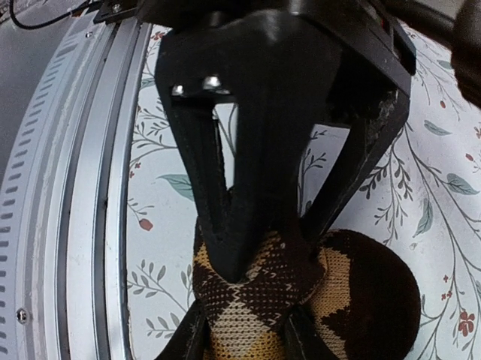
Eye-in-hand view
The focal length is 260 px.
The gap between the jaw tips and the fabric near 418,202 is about 11.4 cm.
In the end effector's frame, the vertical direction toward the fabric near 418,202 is up.
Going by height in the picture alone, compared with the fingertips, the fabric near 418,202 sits higher.
